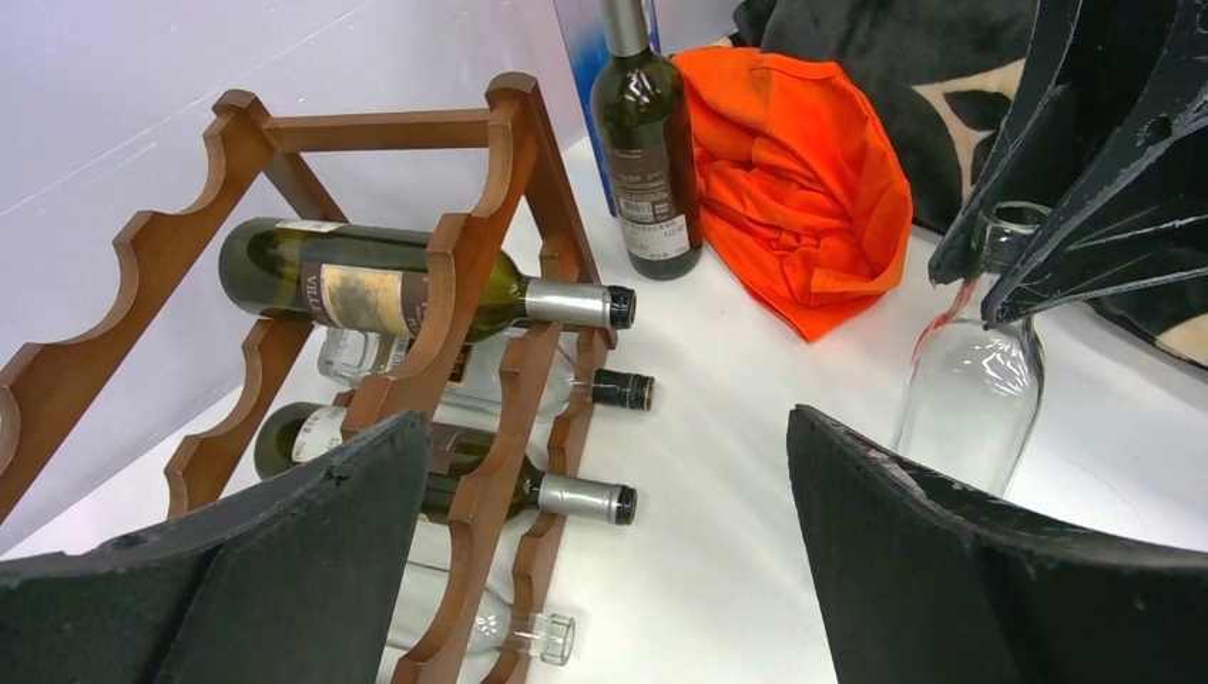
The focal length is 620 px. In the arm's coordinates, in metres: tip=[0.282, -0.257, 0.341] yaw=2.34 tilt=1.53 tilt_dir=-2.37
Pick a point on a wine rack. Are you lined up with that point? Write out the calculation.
Wine rack: at (56, 374)
Going straight down, the gripper lands at: (711, 663)
Offset right in the picture ≈ -0.307 m
Offset up in the picture ≈ 0.106 m
Picture right, in the arm's axes = (cos(yaw), sin(yaw)) = (cos(2.34), sin(2.34)) = (-0.696, 0.718)
Picture up, in the arm's axes = (-sin(yaw), cos(yaw)) = (-0.718, -0.696)
Move = offset right · picture right + offset up · picture up = -0.307 · (-0.696, 0.718) + 0.106 · (-0.718, -0.696) = (0.138, -0.294) m
New position = tip + move = (0.282, -0.257) + (0.138, -0.294) = (0.420, -0.551) m
Length of the move = √(0.138² + (-0.294)²) = 0.325 m
Lined up (within 0.02 m)? 0.325 ≥ 0.02, so no
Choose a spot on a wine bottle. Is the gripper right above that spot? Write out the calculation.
Wine bottle: at (338, 274)
Going straight down, the gripper lands at: (711, 663)
Offset right in the picture ≈ -0.210 m
Offset up in the picture ≈ 0.210 m
Picture right, in the arm's axes = (cos(yaw), sin(yaw)) = (cos(2.34), sin(2.34)) = (-0.696, 0.718)
Picture up, in the arm's axes = (-sin(yaw), cos(yaw)) = (-0.718, -0.696)
Move = offset right · picture right + offset up · picture up = -0.210 · (-0.696, 0.718) + 0.210 · (-0.718, -0.696) = (-0.005, -0.297) m
New position = tip + move = (0.282, -0.257) + (-0.005, -0.297) = (0.277, -0.554) m
Length of the move = √((-0.005)² + (-0.297)²) = 0.297 m
Lined up (within 0.02 m)? 0.297 ≥ 0.02, so no
